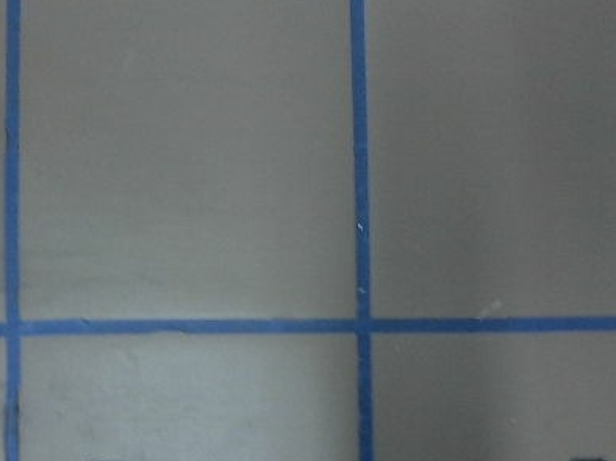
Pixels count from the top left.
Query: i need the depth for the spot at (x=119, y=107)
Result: roughly 49.9 cm
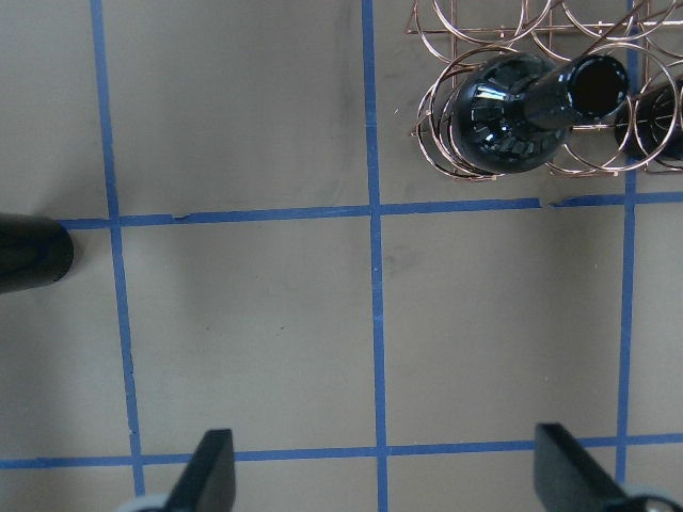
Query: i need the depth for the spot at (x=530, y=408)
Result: roughly 48.5 cm
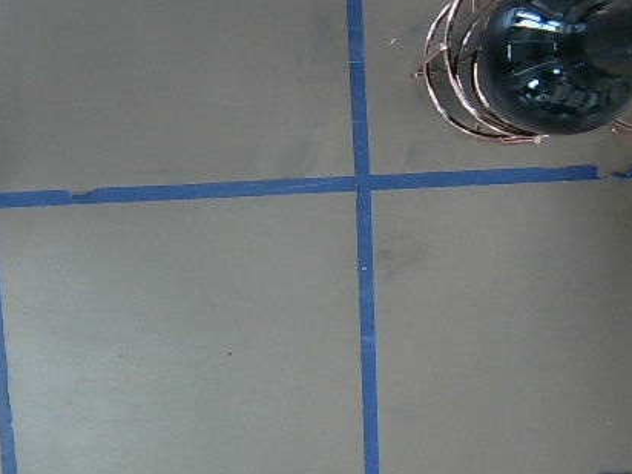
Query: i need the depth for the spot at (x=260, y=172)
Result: roughly 46.0 cm
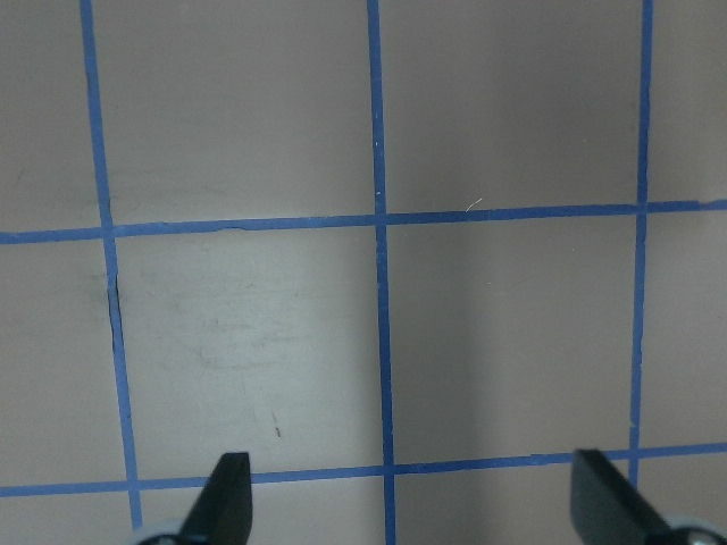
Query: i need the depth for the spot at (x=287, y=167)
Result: roughly 46.5 cm
